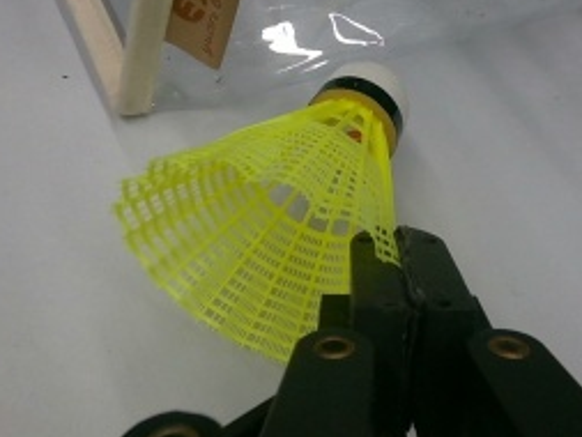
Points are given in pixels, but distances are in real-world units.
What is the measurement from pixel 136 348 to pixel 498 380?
0.321ft

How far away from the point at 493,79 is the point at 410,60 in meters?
0.032

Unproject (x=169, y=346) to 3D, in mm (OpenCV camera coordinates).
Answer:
(-31, 33, 133)

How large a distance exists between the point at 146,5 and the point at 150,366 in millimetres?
95

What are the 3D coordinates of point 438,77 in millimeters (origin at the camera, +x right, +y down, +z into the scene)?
(55, -52, 182)

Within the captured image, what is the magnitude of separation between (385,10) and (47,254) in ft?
0.488

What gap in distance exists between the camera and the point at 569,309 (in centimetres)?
13.9

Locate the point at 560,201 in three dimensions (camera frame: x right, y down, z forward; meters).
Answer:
(0.090, -0.006, 0.158)

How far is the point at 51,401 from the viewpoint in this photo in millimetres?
126

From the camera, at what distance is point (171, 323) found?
0.447ft

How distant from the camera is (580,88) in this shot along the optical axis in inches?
7.16

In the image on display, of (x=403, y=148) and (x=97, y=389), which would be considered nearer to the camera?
(x=97, y=389)

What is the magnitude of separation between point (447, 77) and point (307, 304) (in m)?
0.119

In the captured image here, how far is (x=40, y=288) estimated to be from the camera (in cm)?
14.0

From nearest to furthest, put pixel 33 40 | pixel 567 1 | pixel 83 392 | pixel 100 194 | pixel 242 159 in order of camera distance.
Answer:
pixel 242 159
pixel 83 392
pixel 100 194
pixel 33 40
pixel 567 1

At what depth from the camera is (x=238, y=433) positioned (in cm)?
6.4

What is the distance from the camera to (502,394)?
0.193ft

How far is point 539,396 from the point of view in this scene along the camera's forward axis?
0.191ft

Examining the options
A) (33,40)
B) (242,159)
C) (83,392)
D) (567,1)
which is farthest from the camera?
(567,1)

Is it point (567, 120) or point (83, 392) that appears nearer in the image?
point (83, 392)

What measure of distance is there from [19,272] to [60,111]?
5.5cm

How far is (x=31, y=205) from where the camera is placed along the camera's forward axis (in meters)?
0.152

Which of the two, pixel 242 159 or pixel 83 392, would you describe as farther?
pixel 83 392
